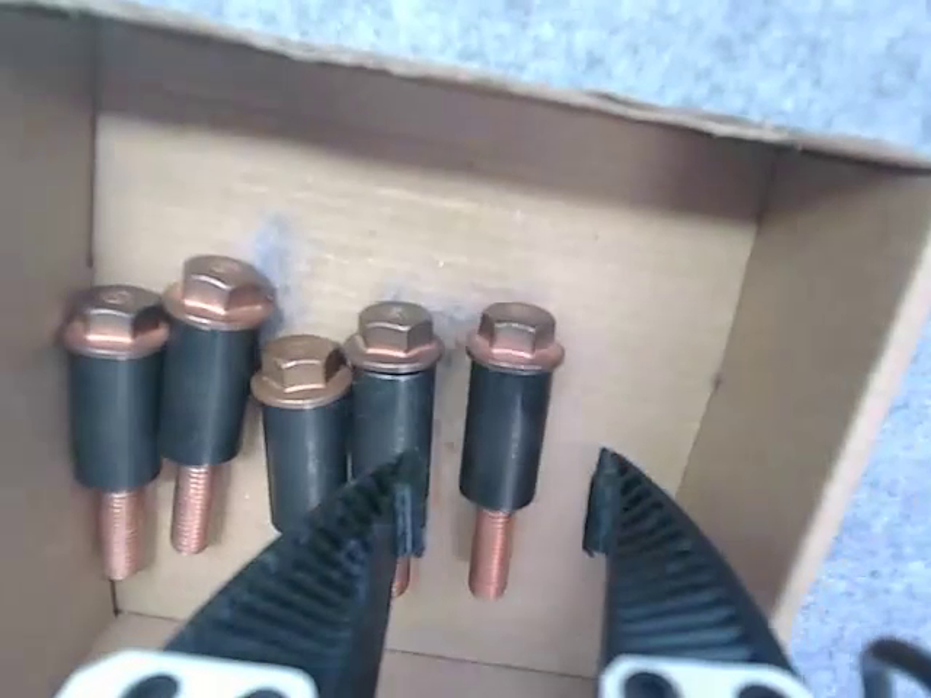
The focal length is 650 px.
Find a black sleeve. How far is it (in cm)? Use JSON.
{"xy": [504, 429], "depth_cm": 13.6}
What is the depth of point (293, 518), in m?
0.146
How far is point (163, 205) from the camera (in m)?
0.139
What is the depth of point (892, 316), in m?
0.097
